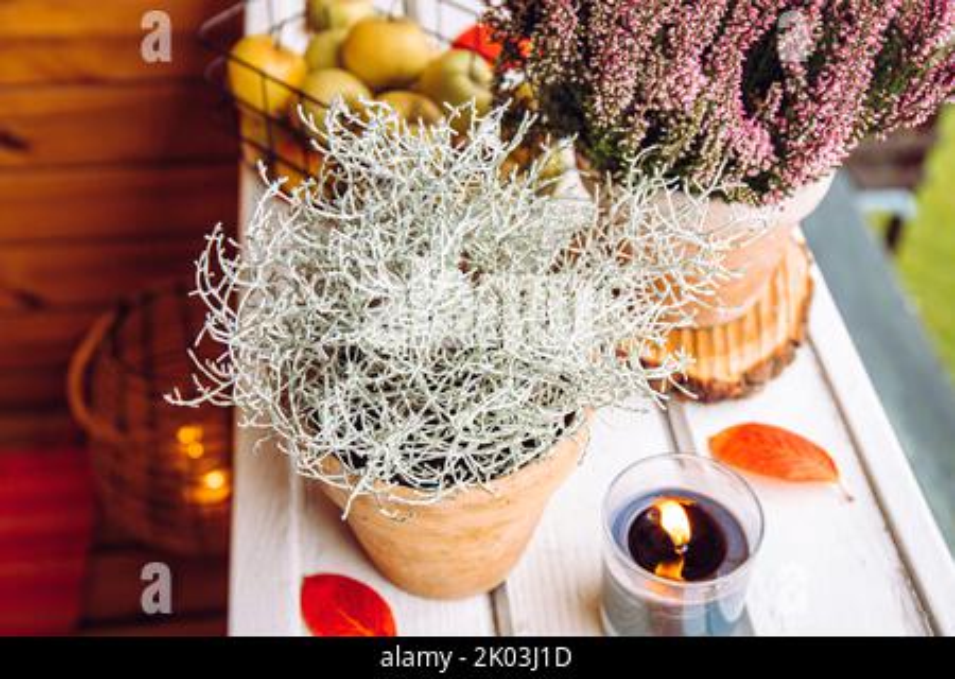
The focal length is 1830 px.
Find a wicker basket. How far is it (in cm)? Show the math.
Position in the image: (151, 431)
Endpoints: (124, 304), (183, 552)
Apparent size = √((183 − 124)² + (552 − 304)²) = 255 px
Physical size ≈ 22.4 cm
Depth = focal length × physical size ÷ apparent size = 1830 × 22.4 ÷ 255 = 160.8 cm
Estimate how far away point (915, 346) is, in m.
1.748
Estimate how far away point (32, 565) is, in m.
1.679
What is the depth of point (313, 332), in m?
0.949
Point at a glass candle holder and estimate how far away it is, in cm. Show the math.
Position in the image: (695, 542)
Endpoints: (656, 635), (699, 457)
Apparent size = √((699 − 656)² + (635 − 457)²) = 183 px
Physical size ≈ 10.2 cm
Depth = focal length × physical size ÷ apparent size = 1830 × 10.2 ÷ 183 = 102.0 cm
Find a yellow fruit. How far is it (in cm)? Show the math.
Position in the image: (387, 51)
Endpoints: (342, 51), (431, 54)
Apparent size = √((431 − 342)² + (54 − 51)²) = 89 px
Physical size ≈ 6.0 cm
Depth = focal length × physical size ÷ apparent size = 1830 × 6.0 ÷ 89 = 123.4 cm
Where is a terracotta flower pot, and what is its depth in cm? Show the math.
Position in the image: (463, 527)
Endpoints: (374, 563), (582, 453)
Apparent size = √((582 − 374)² + (563 − 453)²) = 235 px
Physical size ≈ 12.8 cm
Depth = focal length × physical size ÷ apparent size = 1830 × 12.8 ÷ 235 = 99.7 cm
